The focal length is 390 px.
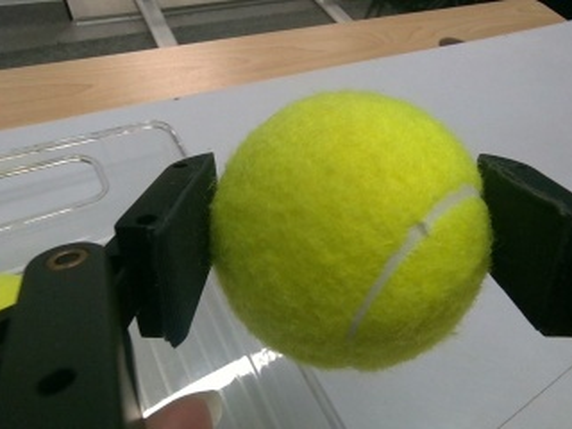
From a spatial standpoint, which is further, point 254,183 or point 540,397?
point 540,397

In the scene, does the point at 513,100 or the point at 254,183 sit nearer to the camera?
the point at 254,183

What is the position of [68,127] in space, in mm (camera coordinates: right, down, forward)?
(-151, -61, 284)

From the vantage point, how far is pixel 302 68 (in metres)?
0.399

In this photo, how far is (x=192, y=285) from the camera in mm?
92

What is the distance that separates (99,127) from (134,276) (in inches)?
9.50

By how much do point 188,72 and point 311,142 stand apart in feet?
1.072

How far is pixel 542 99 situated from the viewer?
1.242 feet

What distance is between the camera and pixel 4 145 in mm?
269

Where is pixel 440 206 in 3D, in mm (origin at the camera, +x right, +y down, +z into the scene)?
(33, -2, 79)

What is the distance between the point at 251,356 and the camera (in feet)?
0.651

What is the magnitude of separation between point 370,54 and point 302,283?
1.348 ft

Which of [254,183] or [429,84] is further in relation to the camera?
[429,84]

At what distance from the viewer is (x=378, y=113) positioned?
8.7cm

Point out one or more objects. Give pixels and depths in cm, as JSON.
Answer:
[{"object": "tray", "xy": [75, 176], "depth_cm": 26.1}, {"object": "ball", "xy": [351, 229], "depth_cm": 7.7}]

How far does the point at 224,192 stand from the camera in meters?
0.099

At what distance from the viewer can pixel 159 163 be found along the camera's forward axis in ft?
0.883

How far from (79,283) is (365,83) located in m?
0.337
